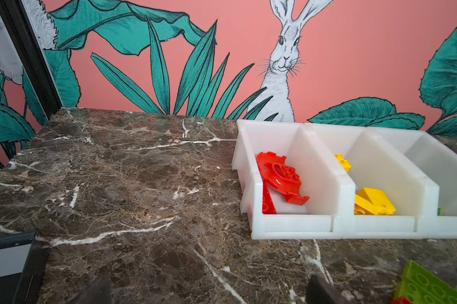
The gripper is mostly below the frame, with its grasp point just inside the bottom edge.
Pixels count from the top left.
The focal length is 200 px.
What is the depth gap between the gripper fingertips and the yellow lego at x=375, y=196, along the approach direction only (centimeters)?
19.7
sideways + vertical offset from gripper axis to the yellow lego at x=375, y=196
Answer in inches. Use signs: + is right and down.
[10.4, 3.3]
